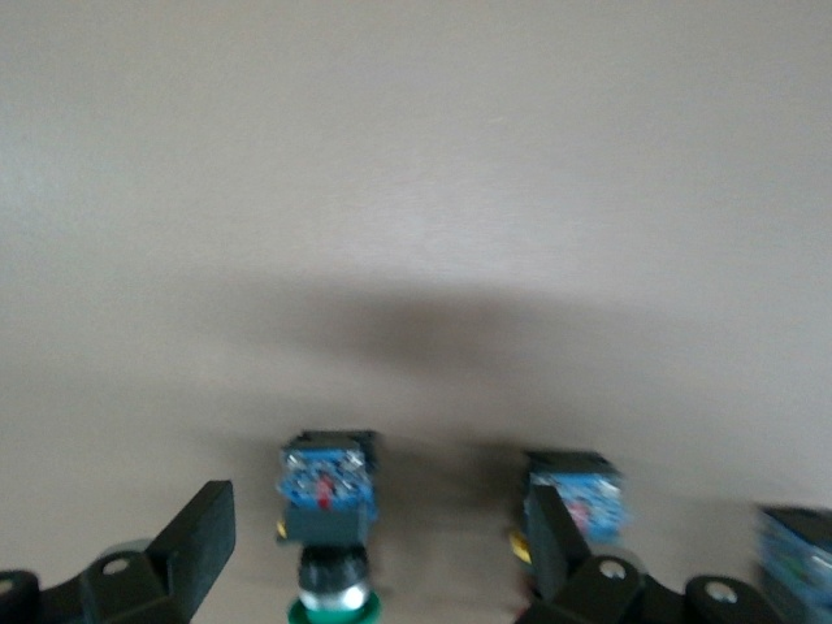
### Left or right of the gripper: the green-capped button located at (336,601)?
Confirmed: left.

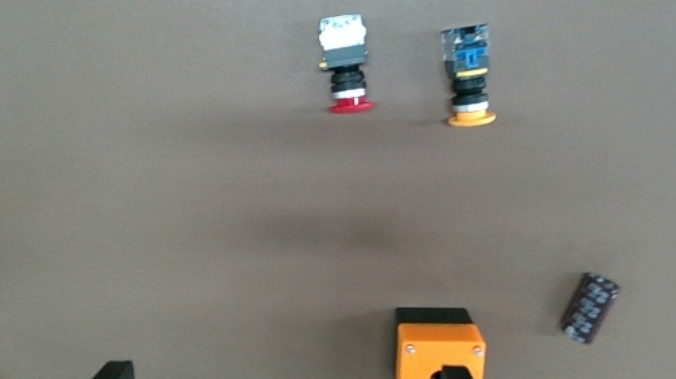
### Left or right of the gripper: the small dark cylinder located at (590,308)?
Confirmed: right.

